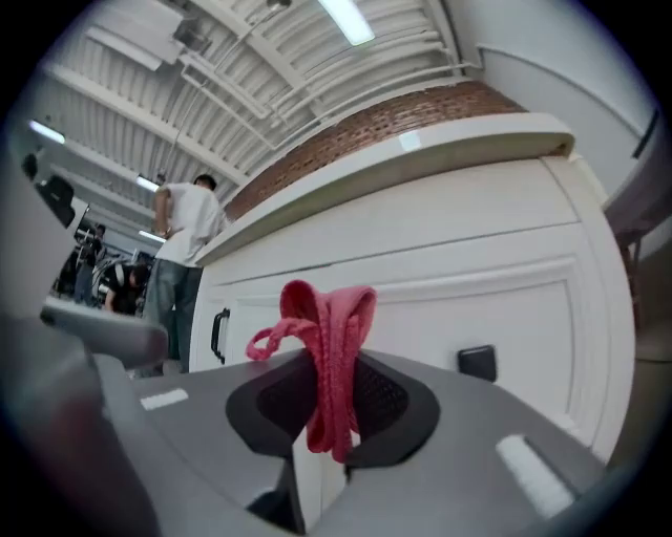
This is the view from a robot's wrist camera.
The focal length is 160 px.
pixel of the cloth = (327,346)
